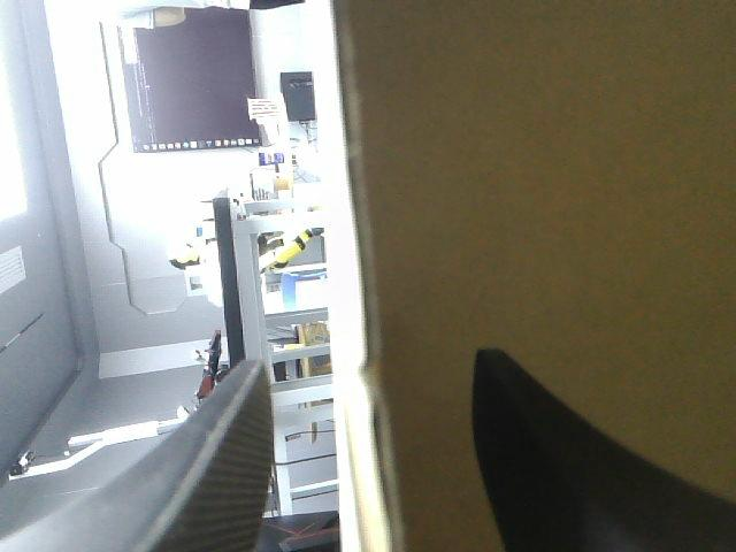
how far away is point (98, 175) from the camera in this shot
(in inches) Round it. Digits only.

176

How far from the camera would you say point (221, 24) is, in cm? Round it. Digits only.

436

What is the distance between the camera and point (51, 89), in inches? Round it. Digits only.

170

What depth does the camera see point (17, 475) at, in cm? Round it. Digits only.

356

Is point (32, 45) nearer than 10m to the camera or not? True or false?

True

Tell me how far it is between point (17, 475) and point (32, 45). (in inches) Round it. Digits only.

117

